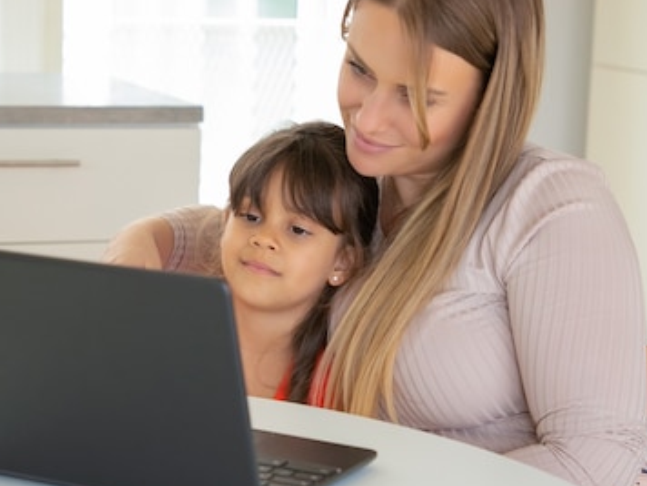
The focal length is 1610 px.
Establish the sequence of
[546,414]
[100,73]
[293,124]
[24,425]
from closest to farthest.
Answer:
[24,425]
[546,414]
[293,124]
[100,73]

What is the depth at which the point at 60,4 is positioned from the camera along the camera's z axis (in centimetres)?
370

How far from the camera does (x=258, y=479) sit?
1.09m

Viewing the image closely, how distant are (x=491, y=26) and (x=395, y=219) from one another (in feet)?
0.88

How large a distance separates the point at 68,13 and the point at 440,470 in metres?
2.75

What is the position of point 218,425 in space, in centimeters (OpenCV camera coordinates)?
(-7, 12, 107)

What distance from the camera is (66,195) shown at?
2654mm

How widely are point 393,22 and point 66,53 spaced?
2340 millimetres

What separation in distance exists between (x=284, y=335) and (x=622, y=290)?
43 centimetres

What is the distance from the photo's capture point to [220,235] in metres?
1.95

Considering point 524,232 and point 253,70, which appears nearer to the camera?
point 524,232

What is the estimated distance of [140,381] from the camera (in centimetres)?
108

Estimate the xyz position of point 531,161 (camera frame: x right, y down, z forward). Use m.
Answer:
(0.21, -0.08, 1.66)

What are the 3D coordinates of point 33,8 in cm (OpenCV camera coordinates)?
(-66, -54, 366)

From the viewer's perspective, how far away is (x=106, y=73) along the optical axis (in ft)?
12.8

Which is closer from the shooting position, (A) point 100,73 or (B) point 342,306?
(B) point 342,306

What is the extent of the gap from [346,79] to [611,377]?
43cm

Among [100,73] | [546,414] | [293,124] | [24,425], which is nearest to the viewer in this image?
[24,425]

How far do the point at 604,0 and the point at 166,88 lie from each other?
1085mm

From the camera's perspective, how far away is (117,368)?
108 centimetres

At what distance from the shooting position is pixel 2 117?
258 cm

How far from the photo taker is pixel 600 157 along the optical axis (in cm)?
393
